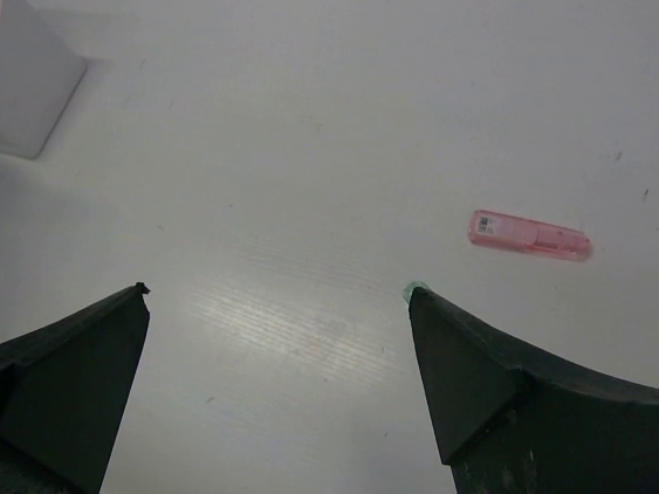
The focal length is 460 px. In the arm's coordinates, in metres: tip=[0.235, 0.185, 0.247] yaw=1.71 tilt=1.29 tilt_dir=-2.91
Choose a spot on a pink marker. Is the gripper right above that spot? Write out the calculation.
Pink marker: at (491, 228)
Where the gripper would land: (381, 379)
Offset right in the image ≈ 0.093 m
Offset up in the image ≈ 0.108 m
Image right, in the arm's axes = (cos(yaw), sin(yaw)) = (cos(1.71), sin(1.71)) = (-0.139, 0.990)
Image up, in the arm's axes = (-sin(yaw), cos(yaw)) = (-0.990, -0.139)
Move = offset right × image right + offset up × image up = 0.093 × (-0.139, 0.990) + 0.108 × (-0.990, -0.139) = (-0.120, 0.077) m
Goal = tip + move = (0.235, 0.185) + (-0.120, 0.077) = (0.115, 0.262) m
Distance to move = √((-0.120)² + 0.077²) = 0.143 m
Lined up (within 0.02 m)? 0.143 ≥ 0.02, so no
